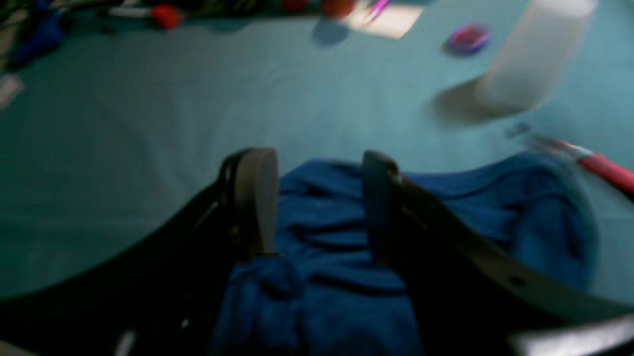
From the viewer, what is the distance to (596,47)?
1.319 ft

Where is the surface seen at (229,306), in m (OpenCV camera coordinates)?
(-0.087, 0.127, 0.267)

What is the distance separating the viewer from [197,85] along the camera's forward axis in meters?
0.447

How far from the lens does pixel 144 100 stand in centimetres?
44.2

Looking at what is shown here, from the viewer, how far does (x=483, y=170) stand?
32.5cm

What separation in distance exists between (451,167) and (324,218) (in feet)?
0.556

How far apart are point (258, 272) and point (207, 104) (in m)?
0.278

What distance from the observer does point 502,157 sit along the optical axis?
0.333m

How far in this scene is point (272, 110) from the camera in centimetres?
40.4

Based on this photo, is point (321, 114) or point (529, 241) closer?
point (529, 241)

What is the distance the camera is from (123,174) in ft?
1.219

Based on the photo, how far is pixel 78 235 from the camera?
334mm

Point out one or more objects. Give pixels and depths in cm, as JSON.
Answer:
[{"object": "wrinkled t-shirt", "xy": [490, 216], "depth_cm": 29.6}]

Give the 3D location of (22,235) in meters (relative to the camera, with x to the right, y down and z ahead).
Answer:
(-0.378, 0.073, 0.340)

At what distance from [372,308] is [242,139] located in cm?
26.8

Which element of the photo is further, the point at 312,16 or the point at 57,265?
the point at 312,16

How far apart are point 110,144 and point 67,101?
153mm

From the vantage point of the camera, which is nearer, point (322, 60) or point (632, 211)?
point (632, 211)
